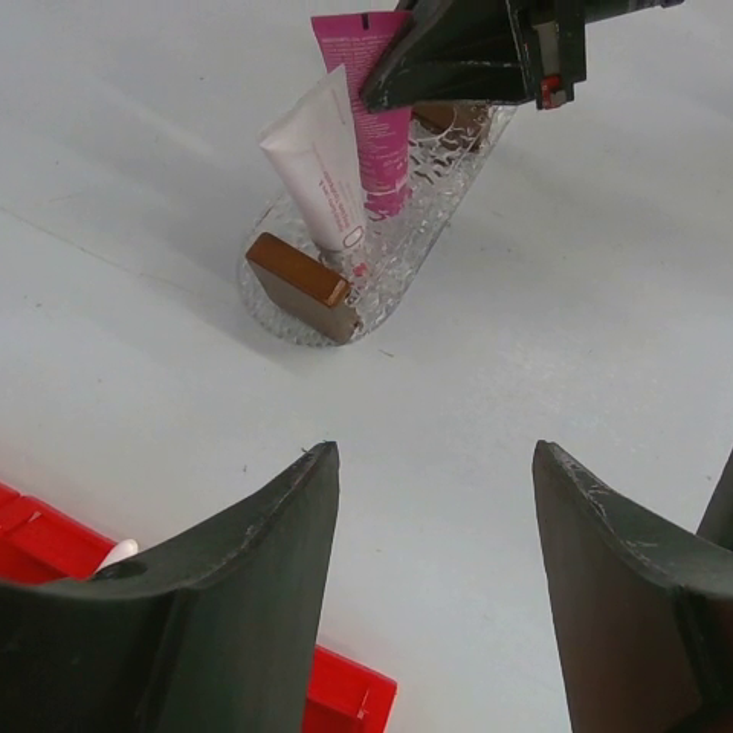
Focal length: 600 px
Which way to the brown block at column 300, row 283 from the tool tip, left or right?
left
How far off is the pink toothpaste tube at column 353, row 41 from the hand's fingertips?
20.5 cm
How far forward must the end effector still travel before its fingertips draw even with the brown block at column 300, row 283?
16.8 cm
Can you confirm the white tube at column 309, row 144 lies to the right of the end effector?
no
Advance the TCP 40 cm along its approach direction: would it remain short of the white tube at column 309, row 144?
no
